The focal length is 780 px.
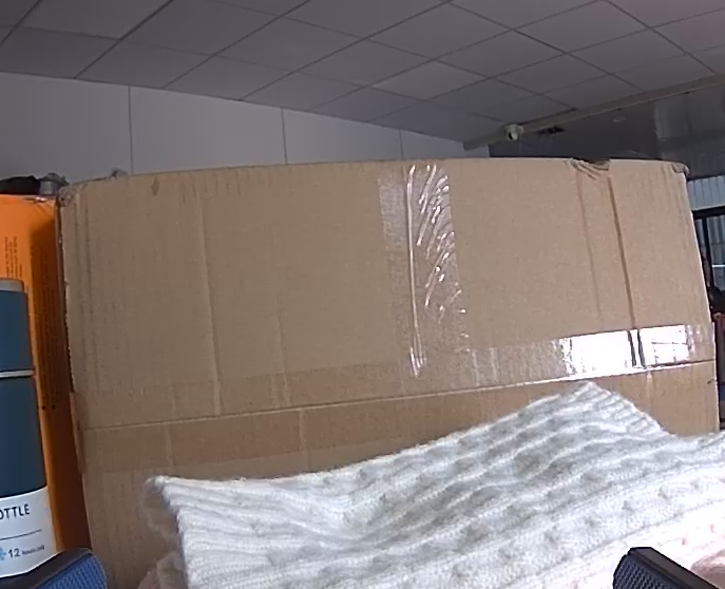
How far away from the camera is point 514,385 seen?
448mm

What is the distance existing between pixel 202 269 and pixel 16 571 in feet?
0.61

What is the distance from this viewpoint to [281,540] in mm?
238

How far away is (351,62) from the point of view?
4376mm

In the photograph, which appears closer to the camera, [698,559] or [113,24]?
[698,559]

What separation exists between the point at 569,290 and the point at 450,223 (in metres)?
0.08

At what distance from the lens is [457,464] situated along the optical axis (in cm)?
30.8

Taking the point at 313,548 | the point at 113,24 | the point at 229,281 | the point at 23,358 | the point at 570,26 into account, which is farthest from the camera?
the point at 570,26

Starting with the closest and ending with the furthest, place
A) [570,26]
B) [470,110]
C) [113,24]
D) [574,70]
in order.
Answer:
[113,24]
[570,26]
[574,70]
[470,110]

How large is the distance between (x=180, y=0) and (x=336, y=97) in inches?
65.72

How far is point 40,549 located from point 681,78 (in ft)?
17.27

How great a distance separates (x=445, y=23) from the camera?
12.864ft

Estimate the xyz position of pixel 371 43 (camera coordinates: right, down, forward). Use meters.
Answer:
(0.053, -1.359, 4.126)

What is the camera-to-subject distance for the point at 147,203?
418 mm

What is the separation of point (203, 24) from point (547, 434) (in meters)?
3.74

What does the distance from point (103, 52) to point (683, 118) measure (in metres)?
4.04

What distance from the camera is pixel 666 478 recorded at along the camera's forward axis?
0.26 meters

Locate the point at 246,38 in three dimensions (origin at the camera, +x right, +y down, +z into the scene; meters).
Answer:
(-0.593, -1.331, 3.911)

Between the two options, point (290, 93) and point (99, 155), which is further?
point (290, 93)

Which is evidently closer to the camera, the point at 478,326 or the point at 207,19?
the point at 478,326

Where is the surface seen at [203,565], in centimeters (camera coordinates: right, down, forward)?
(-4.7, 7.8, 21.7)

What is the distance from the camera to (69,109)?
13.204 feet

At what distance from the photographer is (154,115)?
14.323 feet
